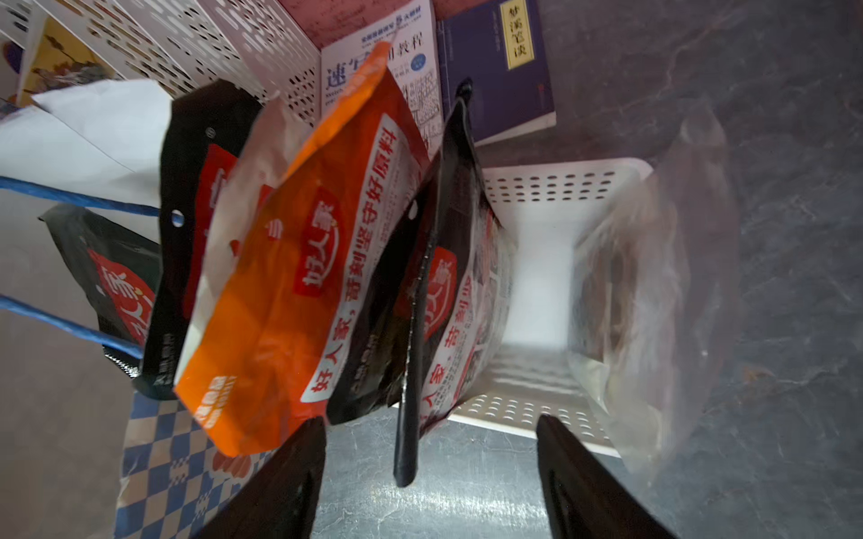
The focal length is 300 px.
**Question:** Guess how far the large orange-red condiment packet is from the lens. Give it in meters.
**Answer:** 0.131 metres.

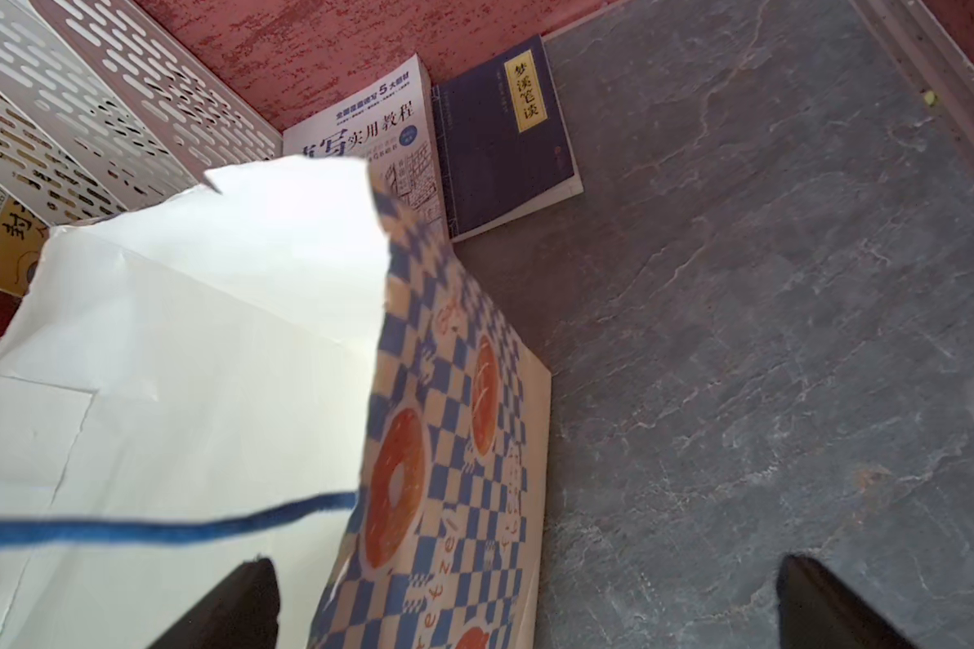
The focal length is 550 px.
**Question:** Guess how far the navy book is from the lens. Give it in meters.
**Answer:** 0.523 metres.

